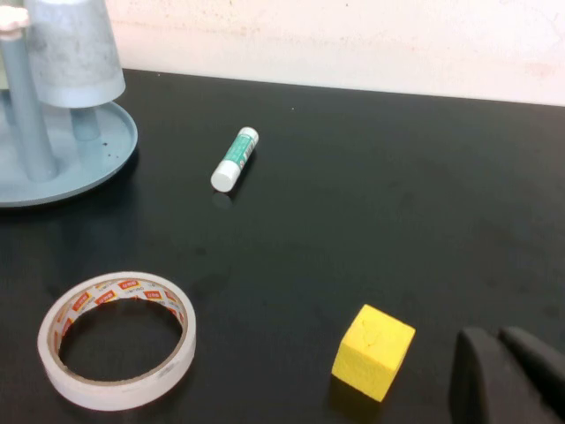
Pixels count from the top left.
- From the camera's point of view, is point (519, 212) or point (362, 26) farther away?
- Point (362, 26) lies farther out.
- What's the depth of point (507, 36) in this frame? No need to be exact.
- 25 inches.
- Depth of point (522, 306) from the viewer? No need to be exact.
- Estimated at 17 inches.
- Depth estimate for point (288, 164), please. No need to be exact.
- It's 21 inches away.
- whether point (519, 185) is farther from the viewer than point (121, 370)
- yes
